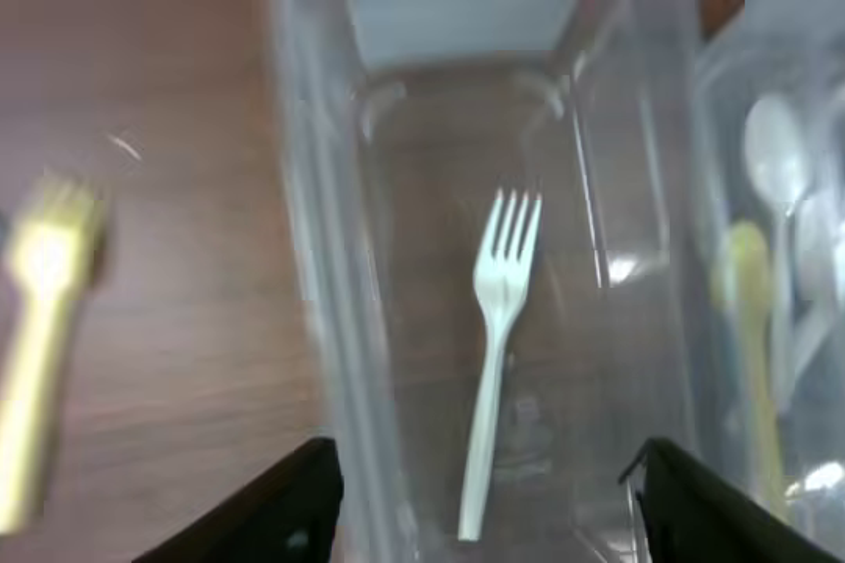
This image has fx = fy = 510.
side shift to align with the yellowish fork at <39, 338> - left: 7.9 inches
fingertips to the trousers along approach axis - no trousers in view
